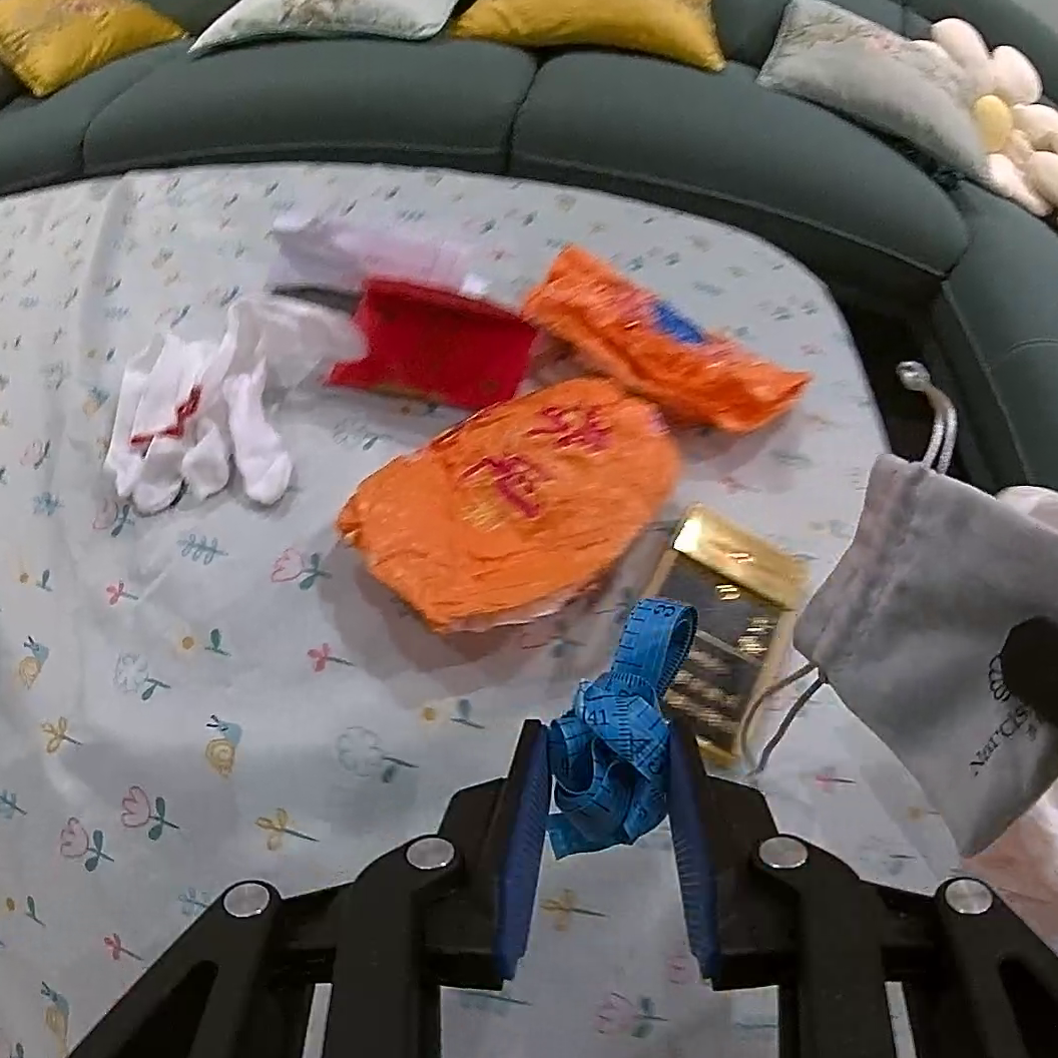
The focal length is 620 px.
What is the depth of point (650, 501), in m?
0.233
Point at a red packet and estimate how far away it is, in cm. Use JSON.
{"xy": [444, 348], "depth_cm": 26.3}
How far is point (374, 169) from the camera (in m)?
0.358
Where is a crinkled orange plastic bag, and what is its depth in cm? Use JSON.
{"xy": [616, 325], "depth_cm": 28.3}
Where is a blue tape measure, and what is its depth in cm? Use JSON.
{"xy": [611, 740], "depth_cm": 10.8}
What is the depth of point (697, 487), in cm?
27.4
